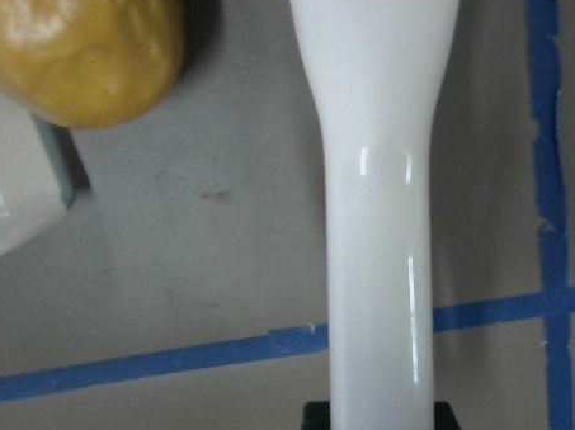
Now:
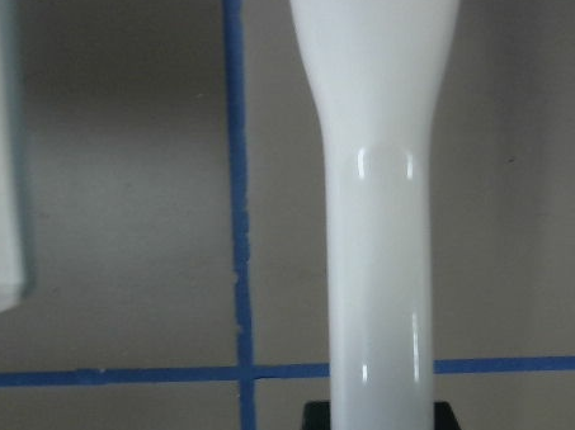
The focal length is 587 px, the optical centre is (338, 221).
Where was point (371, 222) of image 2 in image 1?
moved
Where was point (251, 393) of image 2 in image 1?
[564, 337]
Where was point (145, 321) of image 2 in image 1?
hidden
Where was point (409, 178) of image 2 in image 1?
moved
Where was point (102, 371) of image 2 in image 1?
[308, 330]
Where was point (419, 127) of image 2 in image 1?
moved
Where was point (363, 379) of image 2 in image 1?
moved
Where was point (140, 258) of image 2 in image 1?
hidden
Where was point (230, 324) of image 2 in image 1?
[527, 216]
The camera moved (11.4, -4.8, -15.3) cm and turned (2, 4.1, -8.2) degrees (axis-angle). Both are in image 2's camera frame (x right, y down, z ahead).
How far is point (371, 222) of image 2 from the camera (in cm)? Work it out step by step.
In image 1: it moved, so can't triangulate
Depth by eye ≈ 13.0 cm
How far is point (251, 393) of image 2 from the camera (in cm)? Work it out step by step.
In image 1: (564, 337)
Lens distortion: small
Corrected for the turn = (564, 337) rotated by (-2, -4.1, 8.2) degrees = (499, 383)
Shift in x = 499 - 251 = 248 px
Pixels from centre = 499 - 338 = 161 px
Depth = (focal length × move right - pixels from centre × move ahead) / shift = (587 × 11.4 - 161 × (-15.3)) / 248 = (6691.8 - (-2463.3)) / 248 = 9155.1 / 248 = 36.9 cm
